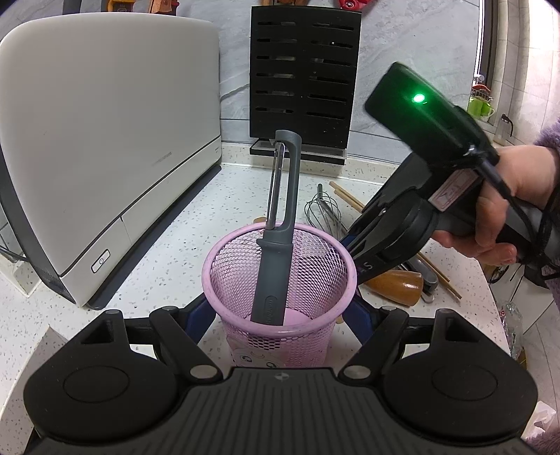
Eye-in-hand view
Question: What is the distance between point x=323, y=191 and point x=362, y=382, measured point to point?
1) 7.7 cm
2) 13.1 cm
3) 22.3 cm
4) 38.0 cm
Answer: 4

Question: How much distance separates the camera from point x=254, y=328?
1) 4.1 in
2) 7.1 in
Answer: 1

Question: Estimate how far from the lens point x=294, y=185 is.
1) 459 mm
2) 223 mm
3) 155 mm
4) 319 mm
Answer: 3

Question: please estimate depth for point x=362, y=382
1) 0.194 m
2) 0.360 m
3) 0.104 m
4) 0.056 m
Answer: 4

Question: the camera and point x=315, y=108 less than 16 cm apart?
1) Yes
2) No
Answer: 2

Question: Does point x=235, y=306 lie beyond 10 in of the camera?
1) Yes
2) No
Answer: 2

